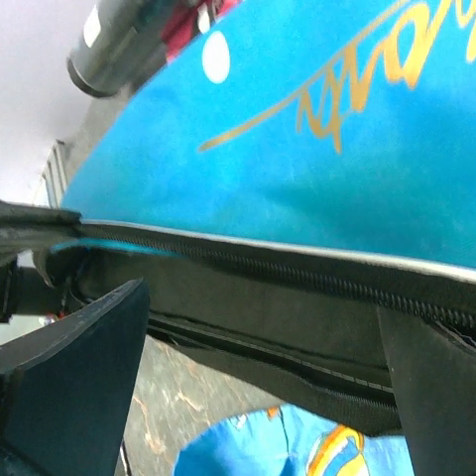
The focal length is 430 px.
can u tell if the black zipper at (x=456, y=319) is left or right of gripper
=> Right.
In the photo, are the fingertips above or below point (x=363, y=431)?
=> The fingertips appear above point (x=363, y=431) in the photo.
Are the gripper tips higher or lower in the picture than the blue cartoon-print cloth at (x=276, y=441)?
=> In the picture, the gripper tips appear higher than the blue cartoon-print cloth at (x=276, y=441).
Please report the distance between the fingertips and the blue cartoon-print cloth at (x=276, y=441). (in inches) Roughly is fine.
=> 6 inches, roughly.
